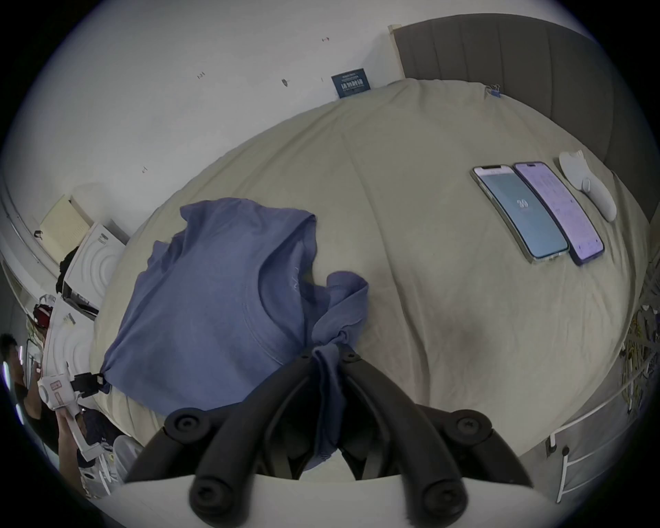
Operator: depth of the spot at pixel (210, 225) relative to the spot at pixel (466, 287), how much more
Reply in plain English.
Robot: Depth-wise, the spot at pixel (210, 225) exceeds the spot at pixel (466, 287) by 15.9 centimetres.
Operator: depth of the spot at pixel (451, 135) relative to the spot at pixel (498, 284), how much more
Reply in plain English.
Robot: Depth-wise, the spot at pixel (451, 135) exceeds the spot at pixel (498, 284) by 11.6 centimetres.
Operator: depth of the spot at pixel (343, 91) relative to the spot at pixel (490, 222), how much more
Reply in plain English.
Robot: Depth-wise, the spot at pixel (343, 91) exceeds the spot at pixel (490, 222) by 59.9 centimetres.
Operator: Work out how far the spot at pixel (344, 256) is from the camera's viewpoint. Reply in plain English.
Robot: The estimated depth of the spot at pixel (344, 256) from the camera is 18.6 centimetres.
